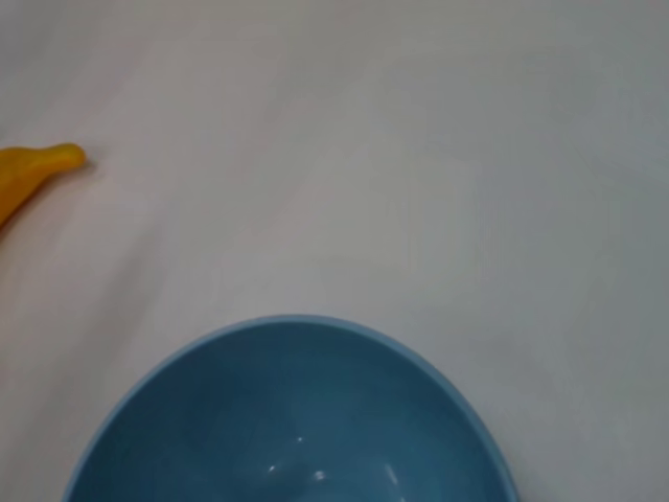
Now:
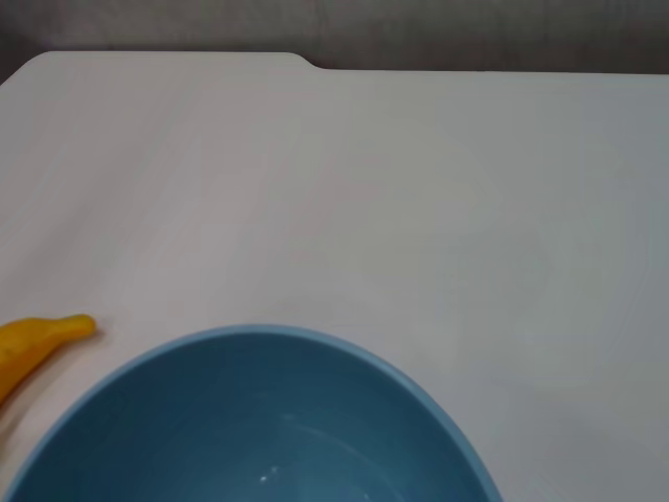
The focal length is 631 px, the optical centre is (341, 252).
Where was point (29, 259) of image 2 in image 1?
[8, 83]
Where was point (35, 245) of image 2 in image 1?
[12, 67]
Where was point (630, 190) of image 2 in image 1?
out of view
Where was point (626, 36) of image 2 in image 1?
out of view
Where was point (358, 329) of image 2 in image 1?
[379, 162]
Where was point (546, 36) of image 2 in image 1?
out of view
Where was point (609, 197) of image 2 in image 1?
out of view
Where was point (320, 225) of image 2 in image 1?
[335, 40]
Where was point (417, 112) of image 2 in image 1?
out of view
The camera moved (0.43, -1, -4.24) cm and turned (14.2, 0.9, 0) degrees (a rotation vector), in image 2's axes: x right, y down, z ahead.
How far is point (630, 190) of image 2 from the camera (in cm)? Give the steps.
Match in image 1: out of view, so can't triangulate
Estimated depth ≈ 38.7 cm
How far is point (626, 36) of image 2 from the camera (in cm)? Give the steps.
Match in image 1: out of view, so can't triangulate
Estimated depth ≈ 46.2 cm
